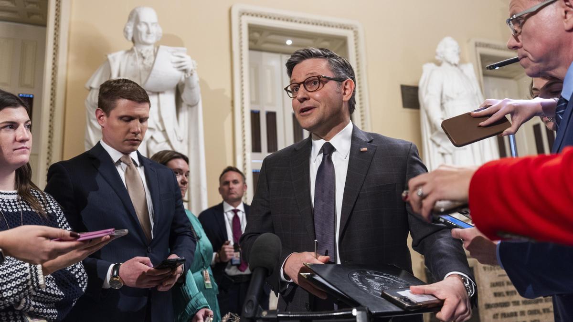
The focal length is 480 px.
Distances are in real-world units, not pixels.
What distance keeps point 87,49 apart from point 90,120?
139 cm

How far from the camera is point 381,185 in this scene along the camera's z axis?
6.62 feet

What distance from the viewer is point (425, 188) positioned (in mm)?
1034

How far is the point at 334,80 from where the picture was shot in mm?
2305

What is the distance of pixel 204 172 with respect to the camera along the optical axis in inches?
211

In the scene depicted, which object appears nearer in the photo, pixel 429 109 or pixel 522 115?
pixel 522 115

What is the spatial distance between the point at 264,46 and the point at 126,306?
18.8ft

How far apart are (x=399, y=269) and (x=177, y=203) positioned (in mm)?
1526

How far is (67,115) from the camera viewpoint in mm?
5637

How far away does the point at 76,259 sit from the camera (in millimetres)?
1769

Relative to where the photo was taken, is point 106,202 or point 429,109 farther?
point 429,109

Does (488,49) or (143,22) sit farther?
(488,49)

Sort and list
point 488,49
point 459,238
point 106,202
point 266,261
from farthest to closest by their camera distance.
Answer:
point 488,49 → point 106,202 → point 459,238 → point 266,261

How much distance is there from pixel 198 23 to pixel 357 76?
7.90 feet

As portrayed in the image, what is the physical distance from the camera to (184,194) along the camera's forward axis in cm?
427

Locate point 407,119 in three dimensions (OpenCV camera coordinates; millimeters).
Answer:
(1850, -635, 7375)

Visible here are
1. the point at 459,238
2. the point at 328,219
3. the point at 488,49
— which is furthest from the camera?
the point at 488,49

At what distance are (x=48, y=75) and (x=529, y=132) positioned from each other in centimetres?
759

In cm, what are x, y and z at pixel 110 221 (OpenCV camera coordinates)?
(-85, 29, 234)

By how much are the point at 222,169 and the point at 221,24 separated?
203 cm

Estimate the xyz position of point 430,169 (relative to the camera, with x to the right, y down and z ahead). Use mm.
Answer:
(2049, 122, 6848)

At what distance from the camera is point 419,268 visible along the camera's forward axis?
259 inches

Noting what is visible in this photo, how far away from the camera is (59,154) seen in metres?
5.47
